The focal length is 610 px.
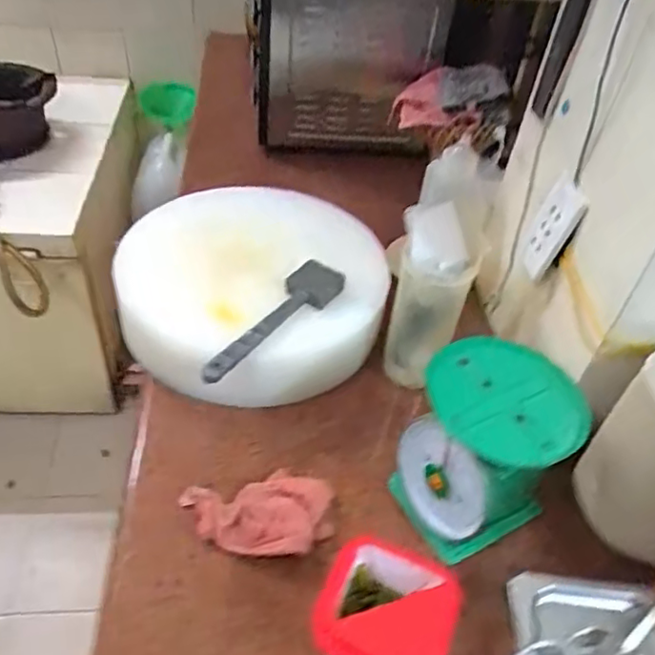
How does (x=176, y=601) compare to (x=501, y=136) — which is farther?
(x=501, y=136)

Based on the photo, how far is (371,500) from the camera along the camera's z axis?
2.392ft

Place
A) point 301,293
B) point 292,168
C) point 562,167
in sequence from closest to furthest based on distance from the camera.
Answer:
point 562,167 → point 301,293 → point 292,168

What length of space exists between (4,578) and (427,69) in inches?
56.65

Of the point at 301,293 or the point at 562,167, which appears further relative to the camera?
the point at 301,293

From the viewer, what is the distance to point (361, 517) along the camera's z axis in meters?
0.718

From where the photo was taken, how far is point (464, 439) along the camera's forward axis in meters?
0.605

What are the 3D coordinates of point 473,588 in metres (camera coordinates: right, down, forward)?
(0.159, 0.285, 0.670)

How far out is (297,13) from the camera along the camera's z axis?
46.36 inches

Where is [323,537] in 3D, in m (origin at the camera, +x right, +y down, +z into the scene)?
(-0.004, 0.233, 0.684)

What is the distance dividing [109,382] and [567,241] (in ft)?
4.069

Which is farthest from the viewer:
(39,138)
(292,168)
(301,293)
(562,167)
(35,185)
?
(39,138)

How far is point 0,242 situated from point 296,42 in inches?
28.49

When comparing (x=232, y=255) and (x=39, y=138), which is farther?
(x=39, y=138)

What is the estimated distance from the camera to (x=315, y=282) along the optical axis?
2.734ft

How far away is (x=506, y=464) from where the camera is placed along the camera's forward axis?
592mm

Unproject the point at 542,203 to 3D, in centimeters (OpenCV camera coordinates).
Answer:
(26.3, -15.2, 75.3)

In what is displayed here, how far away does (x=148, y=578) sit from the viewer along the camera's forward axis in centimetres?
64.2

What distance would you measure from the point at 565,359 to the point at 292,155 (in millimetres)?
747

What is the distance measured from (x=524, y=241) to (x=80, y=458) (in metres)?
1.327

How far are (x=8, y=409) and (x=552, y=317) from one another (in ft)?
4.822

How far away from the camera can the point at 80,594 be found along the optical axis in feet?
4.657

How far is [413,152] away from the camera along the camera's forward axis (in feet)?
4.335
